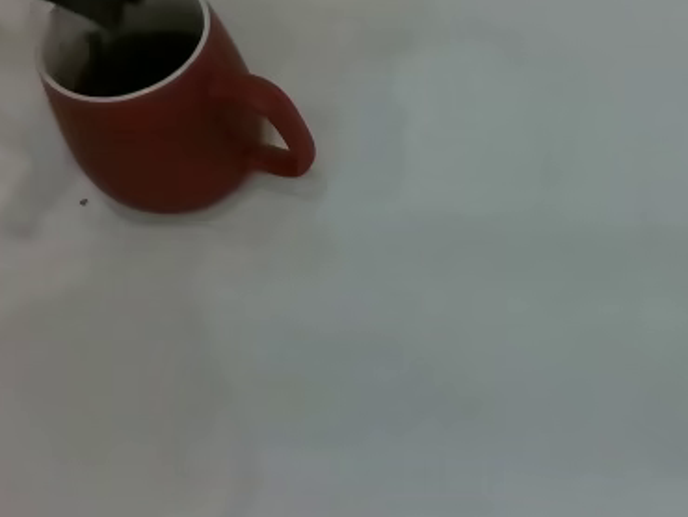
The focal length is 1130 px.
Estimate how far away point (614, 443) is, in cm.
50.7
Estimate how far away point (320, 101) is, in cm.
61.5
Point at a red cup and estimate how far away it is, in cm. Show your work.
Location: (168, 147)
Edges: (64, 133), (246, 68)
Size in pixels = √((246 - 64)² + (133 - 68)²) = 193 px
Real size ≈ 9.1 cm
Distance = focal length · real size / size in pixels = 1130 · 9.1 / 193 = 53.3 cm
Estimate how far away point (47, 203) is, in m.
0.59
